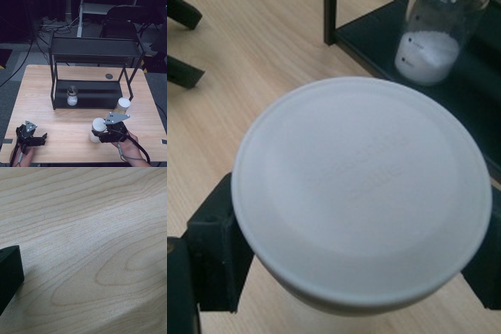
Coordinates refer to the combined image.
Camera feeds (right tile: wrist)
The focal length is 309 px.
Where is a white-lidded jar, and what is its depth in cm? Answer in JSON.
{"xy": [361, 188], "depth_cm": 7.4}
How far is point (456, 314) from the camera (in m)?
0.209
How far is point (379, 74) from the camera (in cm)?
30.3
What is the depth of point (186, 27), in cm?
35.1
